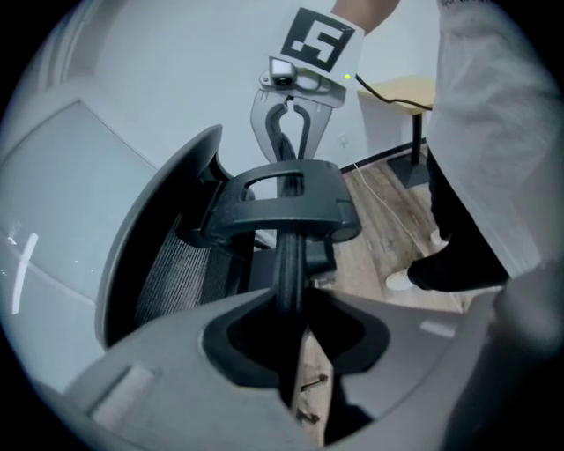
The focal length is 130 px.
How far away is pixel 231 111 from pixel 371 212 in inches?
54.48

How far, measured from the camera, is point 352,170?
1.366 m

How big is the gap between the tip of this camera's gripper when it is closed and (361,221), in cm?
115.9

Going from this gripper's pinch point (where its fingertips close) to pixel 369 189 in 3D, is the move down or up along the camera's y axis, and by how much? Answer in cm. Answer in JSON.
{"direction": "up", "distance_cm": 39.4}

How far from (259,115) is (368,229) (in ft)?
3.729

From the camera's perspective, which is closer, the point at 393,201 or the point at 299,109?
the point at 299,109

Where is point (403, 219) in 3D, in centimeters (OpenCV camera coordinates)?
(96.2, -3.9, 86.7)

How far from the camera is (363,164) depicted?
4.242ft

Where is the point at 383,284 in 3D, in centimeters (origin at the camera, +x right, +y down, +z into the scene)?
(69.2, 41.6, 75.4)

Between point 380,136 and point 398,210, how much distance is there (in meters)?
0.798

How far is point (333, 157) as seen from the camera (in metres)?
1.261

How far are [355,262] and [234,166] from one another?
130.5cm

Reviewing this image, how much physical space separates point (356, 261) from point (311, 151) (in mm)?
999

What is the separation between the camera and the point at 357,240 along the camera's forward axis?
1007mm

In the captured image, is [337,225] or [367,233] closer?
[337,225]

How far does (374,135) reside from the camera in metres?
1.034

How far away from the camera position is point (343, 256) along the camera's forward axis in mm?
1005

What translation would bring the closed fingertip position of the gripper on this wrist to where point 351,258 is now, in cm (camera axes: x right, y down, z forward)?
(51.7, 21.5, 85.5)

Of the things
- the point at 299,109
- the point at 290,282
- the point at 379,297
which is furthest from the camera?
the point at 379,297

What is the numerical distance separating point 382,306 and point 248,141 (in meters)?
1.193

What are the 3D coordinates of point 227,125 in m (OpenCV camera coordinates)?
(-0.431, -0.756, 0.829)

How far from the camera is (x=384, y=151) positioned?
115.1 cm

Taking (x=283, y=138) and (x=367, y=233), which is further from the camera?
(x=367, y=233)

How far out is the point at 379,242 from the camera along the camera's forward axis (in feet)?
2.962

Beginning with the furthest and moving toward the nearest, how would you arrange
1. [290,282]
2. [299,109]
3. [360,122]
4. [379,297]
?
[360,122] > [379,297] > [299,109] > [290,282]

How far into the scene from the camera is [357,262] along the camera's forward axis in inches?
36.32
